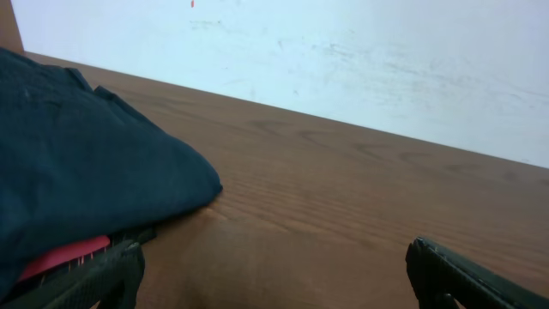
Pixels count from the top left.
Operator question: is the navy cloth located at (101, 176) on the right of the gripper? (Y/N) N
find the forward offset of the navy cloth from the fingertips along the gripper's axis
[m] 0.121
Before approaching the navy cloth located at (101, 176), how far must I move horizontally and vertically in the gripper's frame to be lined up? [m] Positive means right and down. [-0.141, 0.041]
